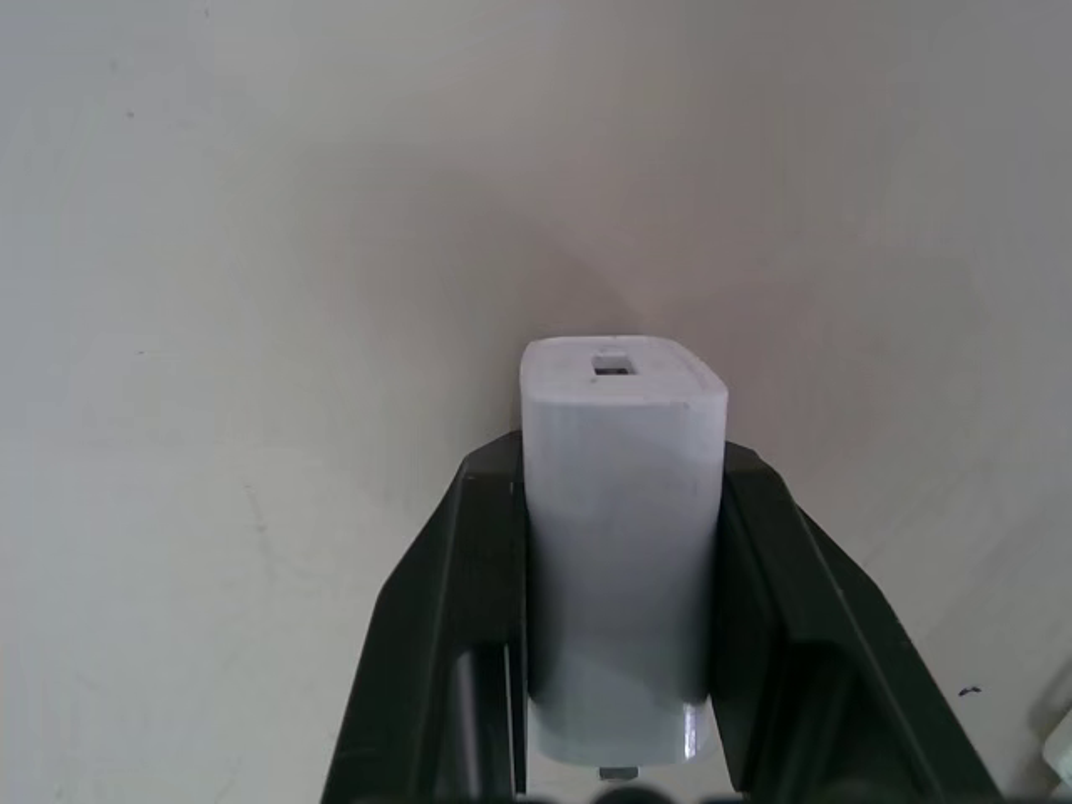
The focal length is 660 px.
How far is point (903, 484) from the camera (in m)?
0.106
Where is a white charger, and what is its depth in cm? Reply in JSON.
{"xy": [625, 505], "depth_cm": 7.0}
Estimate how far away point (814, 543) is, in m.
0.067
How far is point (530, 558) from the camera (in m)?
0.074
